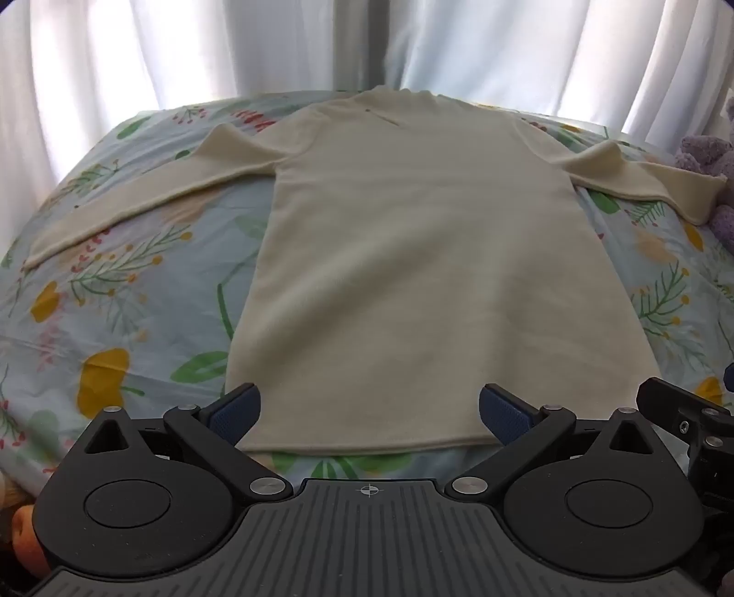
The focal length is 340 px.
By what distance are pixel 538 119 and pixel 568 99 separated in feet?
0.343

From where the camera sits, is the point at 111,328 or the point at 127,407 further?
the point at 111,328

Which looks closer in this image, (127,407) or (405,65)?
(127,407)

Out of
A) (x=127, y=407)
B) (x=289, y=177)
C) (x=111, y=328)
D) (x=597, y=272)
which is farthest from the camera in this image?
(x=289, y=177)

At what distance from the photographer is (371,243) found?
0.312m

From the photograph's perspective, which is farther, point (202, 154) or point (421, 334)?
point (202, 154)

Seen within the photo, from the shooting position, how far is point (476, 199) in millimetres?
359

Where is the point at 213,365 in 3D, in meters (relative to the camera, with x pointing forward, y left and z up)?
(0.251, 0.123, -0.049)

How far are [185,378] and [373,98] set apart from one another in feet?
1.633

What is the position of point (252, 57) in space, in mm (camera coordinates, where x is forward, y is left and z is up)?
(491, 216, 457)

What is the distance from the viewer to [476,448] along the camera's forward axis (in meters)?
0.212

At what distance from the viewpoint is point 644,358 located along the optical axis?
0.804ft

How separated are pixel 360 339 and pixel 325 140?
0.990 ft

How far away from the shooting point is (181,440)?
0.243 feet

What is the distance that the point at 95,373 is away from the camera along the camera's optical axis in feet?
0.776

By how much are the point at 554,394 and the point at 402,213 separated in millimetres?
224

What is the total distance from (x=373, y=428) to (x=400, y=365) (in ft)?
0.167

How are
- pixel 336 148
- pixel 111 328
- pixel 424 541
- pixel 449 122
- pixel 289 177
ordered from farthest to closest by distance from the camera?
pixel 449 122 > pixel 336 148 > pixel 289 177 > pixel 111 328 > pixel 424 541

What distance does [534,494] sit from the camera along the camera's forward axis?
5.4 centimetres

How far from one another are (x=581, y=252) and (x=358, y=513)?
36.5 centimetres

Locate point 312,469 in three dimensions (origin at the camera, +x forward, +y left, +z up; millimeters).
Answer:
(207, 37, -110)

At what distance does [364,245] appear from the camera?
0.310 metres

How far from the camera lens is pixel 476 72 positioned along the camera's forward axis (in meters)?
0.534
